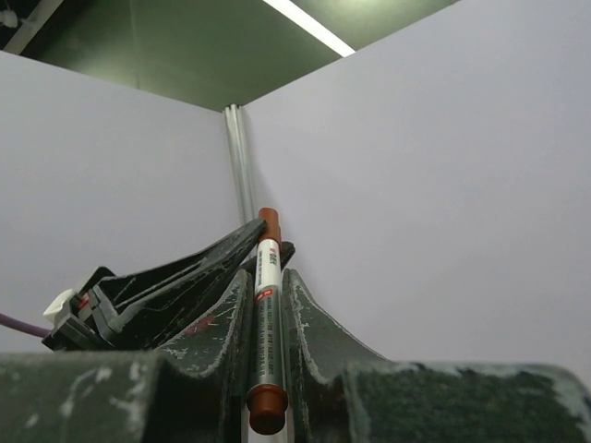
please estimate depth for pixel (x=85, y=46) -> 2238 mm
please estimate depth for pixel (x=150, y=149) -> 813 mm
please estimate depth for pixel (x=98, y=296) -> 214 mm
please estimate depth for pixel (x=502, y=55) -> 650 mm
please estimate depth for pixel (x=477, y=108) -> 670 mm
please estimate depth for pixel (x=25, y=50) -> 2328 mm
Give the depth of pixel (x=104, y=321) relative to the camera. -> 171 mm
